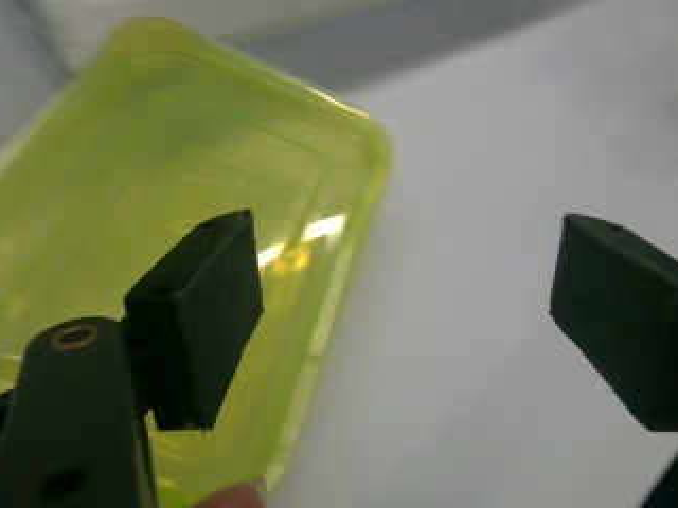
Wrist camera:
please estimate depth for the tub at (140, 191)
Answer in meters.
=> Around 0.199 meters.
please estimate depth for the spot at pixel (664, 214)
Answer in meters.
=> Around 0.274 meters.
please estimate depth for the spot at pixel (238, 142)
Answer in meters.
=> Around 0.222 meters.
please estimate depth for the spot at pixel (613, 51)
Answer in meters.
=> Around 0.338 meters.
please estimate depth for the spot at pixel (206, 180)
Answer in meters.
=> Around 0.209 meters.
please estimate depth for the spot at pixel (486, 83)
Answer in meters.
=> Around 0.285 meters.
